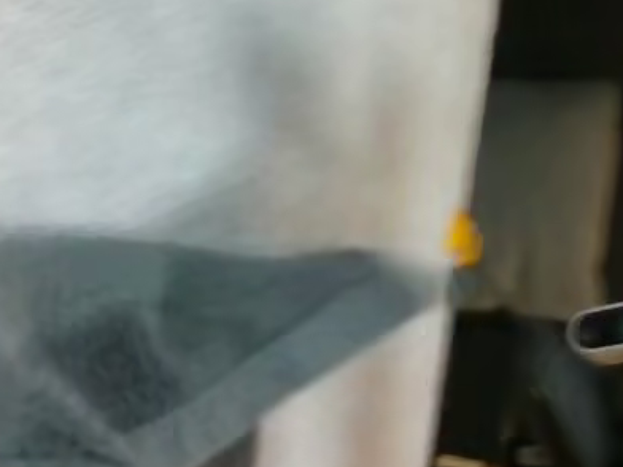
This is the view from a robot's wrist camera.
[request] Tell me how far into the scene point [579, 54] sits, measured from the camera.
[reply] 123.1 cm.
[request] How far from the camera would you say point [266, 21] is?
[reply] 33.8 cm.
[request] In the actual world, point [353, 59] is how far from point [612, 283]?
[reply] 84.5 cm.
